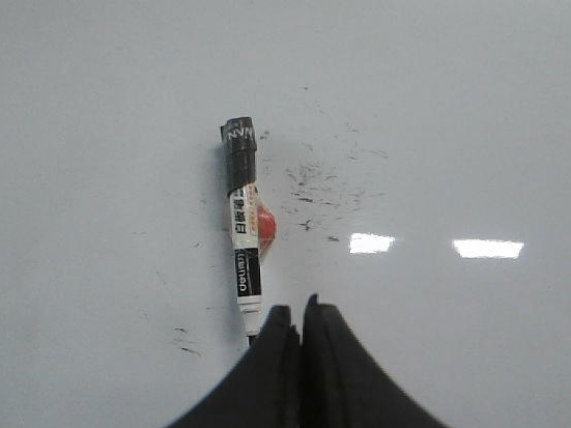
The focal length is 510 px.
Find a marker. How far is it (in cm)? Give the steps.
Location: (237, 134)
Edges: (231, 231), (259, 228)
Size in the image = √((259 − 231)² + (231 − 228)²) = 28 px
Physical size ≈ 1.6 cm
Distance from the camera = focal length × physical size ÷ size in the image = 510 × 1.6 ÷ 28 = 29.1 cm
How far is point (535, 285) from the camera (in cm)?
31.6
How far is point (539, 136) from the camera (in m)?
0.328
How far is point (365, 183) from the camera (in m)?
0.328
